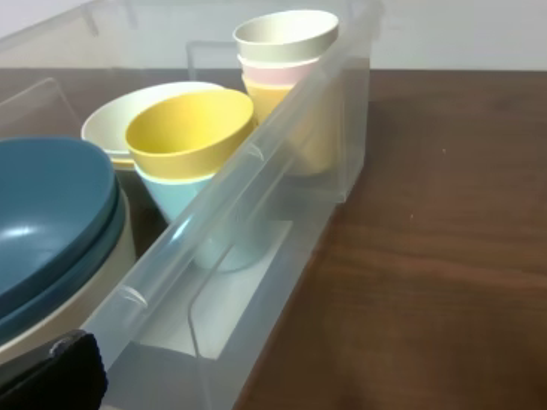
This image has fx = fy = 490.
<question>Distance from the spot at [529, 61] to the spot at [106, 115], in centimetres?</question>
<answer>44.8 centimetres</answer>
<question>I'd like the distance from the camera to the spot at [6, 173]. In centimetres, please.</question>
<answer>31.9 centimetres</answer>
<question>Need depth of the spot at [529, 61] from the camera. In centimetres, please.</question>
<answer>51.7 centimetres</answer>
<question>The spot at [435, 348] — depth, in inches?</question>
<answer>10.3 inches</answer>
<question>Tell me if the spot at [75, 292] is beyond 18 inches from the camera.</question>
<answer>No</answer>
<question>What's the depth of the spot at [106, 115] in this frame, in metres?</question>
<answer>0.399 metres</answer>
